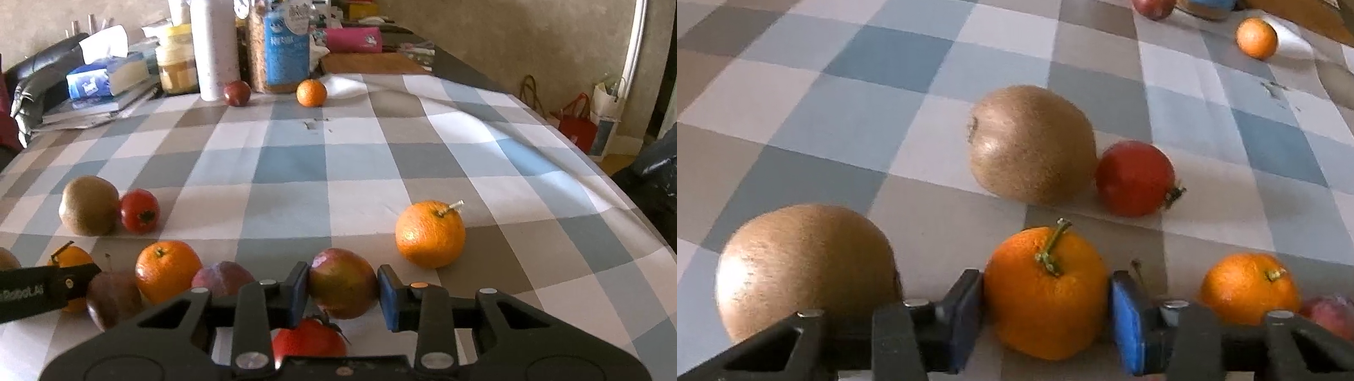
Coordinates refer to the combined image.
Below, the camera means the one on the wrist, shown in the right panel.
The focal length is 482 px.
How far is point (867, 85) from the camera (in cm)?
24.8
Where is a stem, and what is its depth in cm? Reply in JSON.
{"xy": [1050, 253], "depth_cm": 14.3}
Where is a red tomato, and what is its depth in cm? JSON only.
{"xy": [1135, 178], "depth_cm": 20.3}
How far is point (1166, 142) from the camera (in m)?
0.268
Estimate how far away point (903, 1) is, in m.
0.329
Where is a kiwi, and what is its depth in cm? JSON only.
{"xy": [805, 268], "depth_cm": 11.0}
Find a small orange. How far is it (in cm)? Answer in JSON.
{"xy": [1257, 38], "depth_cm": 38.1}
